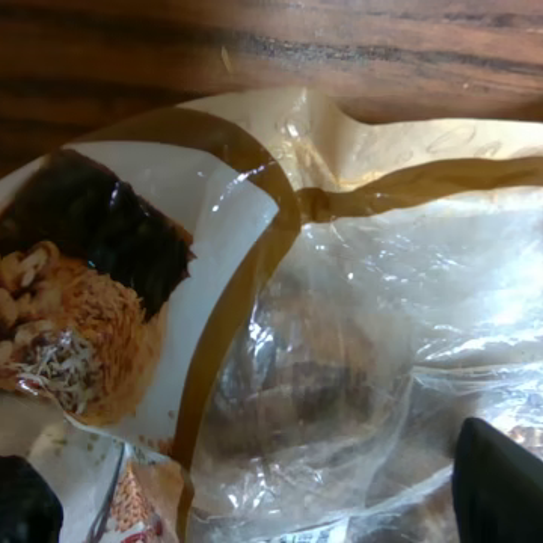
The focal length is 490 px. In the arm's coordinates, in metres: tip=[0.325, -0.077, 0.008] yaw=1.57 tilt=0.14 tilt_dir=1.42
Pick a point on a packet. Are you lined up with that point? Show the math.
Packet: at (395, 278)
Going straight down, the gripper lands at: (255, 445)
Offset right in the picture ≈ 0.026 m
Offset up in the picture ≈ 0.033 m
Picture right, in the arm's axes = (cos(yaw), sin(yaw)) = (cos(1.57), sin(1.57)) = (0.001, 1.000)
Picture up, in the arm's axes = (-sin(yaw), cos(yaw)) = (-1.000, 0.001)
Move = offset right × picture right + offset up × picture up = 0.026 × (0.001, 1.000) + 0.033 × (-1.000, 0.001) = (-0.033, 0.026) m
New position = tip + move = (0.325, -0.077) + (-0.033, 0.026) = (0.292, -0.051) m
Distance to move = √((-0.033)² + 0.026²) = 0.042 m
Lined up (within 0.02 m)? 0.042 ≥ 0.02, so no
